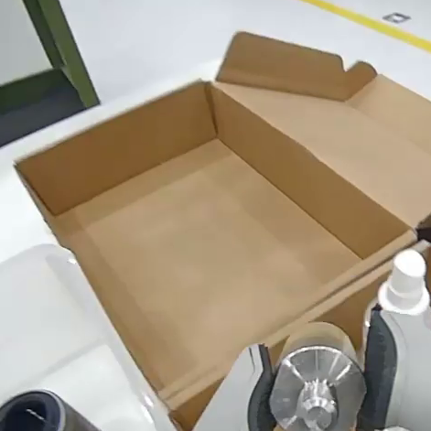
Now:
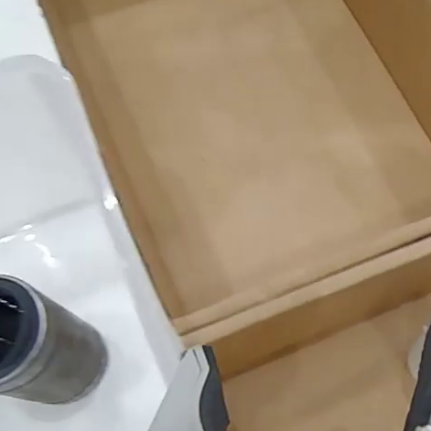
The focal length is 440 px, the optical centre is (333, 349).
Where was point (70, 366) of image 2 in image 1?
out of view
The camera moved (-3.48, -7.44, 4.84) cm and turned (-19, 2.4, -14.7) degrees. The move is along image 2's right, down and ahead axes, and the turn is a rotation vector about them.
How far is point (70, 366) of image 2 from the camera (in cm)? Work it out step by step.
Same point in image 1: out of view, so can't triangulate
Estimated depth ≈ 21.7 cm
